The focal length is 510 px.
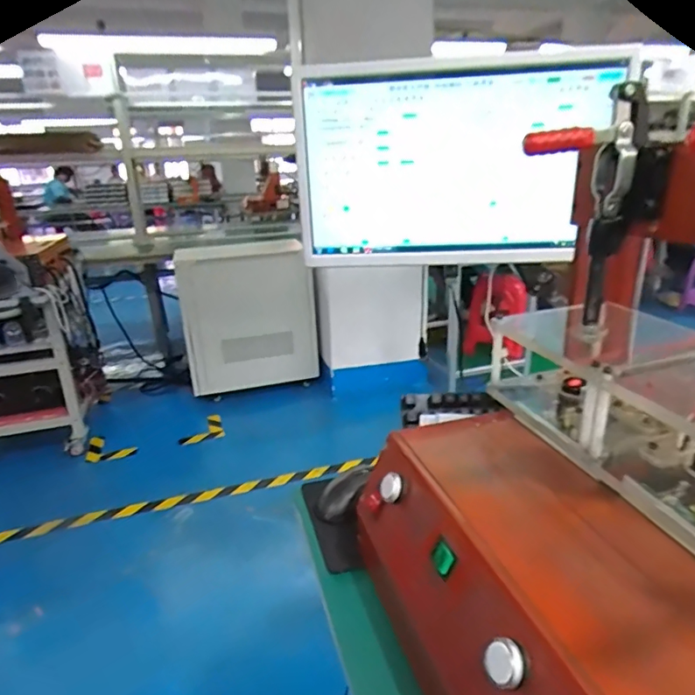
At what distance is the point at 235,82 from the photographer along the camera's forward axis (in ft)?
8.246

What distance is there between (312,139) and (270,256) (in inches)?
78.57

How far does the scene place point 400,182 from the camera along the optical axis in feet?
2.274

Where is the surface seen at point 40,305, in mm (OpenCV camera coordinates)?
(-1191, -161, 1985)

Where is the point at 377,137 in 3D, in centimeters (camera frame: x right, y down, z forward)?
(3.9, -27.3, 66.6)

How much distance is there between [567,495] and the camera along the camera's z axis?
45.3 cm

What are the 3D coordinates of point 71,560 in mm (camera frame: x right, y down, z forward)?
(-894, 690, 1655)

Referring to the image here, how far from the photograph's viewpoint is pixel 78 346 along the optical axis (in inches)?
95.84

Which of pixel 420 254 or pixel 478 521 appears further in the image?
pixel 420 254

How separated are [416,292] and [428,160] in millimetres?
1827

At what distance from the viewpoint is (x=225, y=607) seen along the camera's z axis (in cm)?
154.0

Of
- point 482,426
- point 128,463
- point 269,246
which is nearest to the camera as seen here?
point 482,426

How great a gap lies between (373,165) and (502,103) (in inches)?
6.91

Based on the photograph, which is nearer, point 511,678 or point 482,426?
point 511,678

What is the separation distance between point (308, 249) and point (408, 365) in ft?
6.042

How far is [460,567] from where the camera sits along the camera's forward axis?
0.410 meters

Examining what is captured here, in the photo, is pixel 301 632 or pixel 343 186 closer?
pixel 343 186

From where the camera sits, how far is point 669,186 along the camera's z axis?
0.415 metres

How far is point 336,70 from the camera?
2.144 ft

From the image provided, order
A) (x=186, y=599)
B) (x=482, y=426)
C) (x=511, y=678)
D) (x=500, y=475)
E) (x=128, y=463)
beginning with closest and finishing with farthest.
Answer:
(x=511, y=678) → (x=500, y=475) → (x=482, y=426) → (x=186, y=599) → (x=128, y=463)

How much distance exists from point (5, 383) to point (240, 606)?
4.554 ft

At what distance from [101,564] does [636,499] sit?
167.9 centimetres

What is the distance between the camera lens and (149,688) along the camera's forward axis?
1.341 metres
